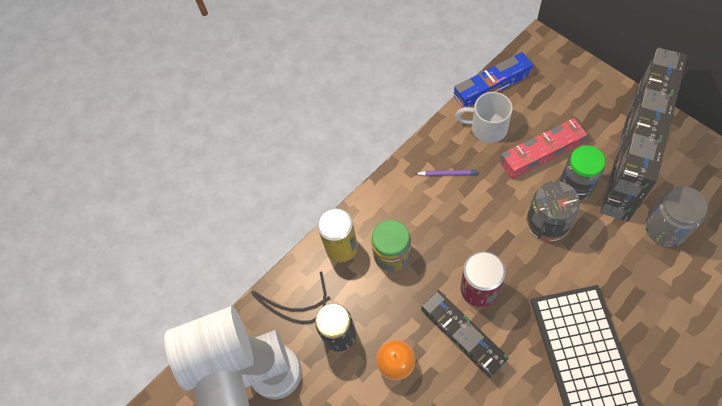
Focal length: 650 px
What is the distance between the camera and the mug at (490, 112)?
142 centimetres
the box at (542, 148) vs pixel (397, 363), which is further away
the box at (542, 148)
Pixel (203, 395) or pixel (12, 380): which one is nearer the camera?
pixel (203, 395)
60 centimetres — is the jar at (553, 211) closer than that to the camera?
no
Can you tell me whether pixel (668, 56) or pixel (499, 46) is closer to the camera?
pixel (668, 56)
Depth to pixel (140, 367), please.
215 centimetres
What is the depth value of pixel (458, 95)?
142 centimetres
